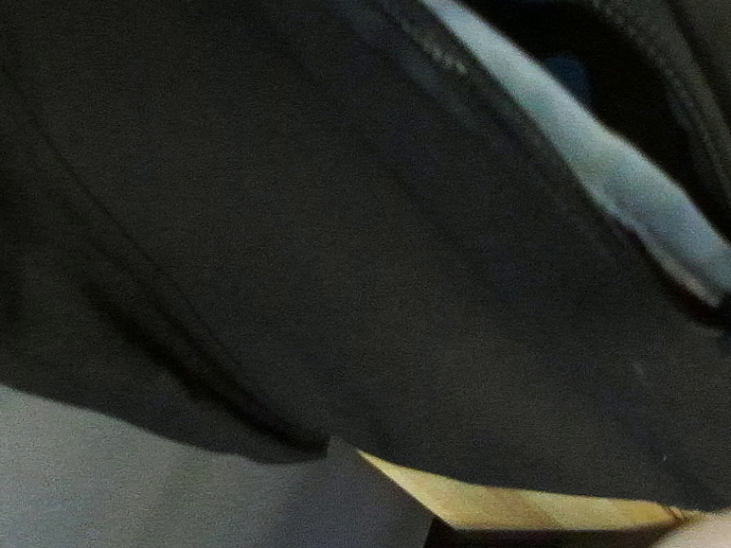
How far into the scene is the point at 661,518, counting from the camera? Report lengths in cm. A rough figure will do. 58 cm
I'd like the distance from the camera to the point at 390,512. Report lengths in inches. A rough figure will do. 34 in
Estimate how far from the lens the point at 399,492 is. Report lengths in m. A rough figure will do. 0.88 m
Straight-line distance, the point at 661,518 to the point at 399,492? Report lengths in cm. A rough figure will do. 33 cm
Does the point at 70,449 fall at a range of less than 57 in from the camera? yes
